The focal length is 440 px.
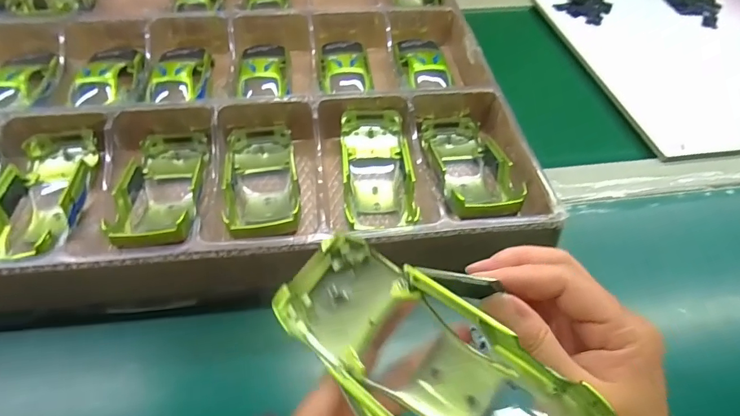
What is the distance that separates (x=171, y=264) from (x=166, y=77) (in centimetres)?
21.5

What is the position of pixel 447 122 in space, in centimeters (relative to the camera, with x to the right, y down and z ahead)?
(7.1, -7.9, 40.5)

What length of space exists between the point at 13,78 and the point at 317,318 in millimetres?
397

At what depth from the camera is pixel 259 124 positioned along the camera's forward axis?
0.38 m

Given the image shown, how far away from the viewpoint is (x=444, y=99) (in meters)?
0.39

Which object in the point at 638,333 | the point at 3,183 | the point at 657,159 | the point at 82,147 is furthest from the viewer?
the point at 657,159

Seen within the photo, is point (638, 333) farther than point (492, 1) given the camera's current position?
No

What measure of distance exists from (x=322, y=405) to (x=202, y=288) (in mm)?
145

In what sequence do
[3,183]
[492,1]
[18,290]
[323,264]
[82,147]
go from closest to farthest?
[323,264], [18,290], [3,183], [82,147], [492,1]

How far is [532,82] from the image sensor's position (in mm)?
543

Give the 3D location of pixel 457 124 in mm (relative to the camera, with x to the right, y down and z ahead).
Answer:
(80, -77, 404)

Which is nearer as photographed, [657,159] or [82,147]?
[82,147]

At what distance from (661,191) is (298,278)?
341 millimetres

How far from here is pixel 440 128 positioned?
1.334ft

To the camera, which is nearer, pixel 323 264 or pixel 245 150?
pixel 323 264

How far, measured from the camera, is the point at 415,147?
14.36 inches

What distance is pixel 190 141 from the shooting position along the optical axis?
384mm

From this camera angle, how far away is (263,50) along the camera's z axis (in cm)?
45.7

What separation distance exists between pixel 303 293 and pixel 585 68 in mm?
441

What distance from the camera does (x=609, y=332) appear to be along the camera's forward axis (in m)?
0.17

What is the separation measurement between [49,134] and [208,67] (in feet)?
0.50

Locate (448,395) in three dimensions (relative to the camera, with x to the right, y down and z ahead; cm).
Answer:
(3.3, 8.0, 18.7)

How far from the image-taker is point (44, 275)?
0.866 feet
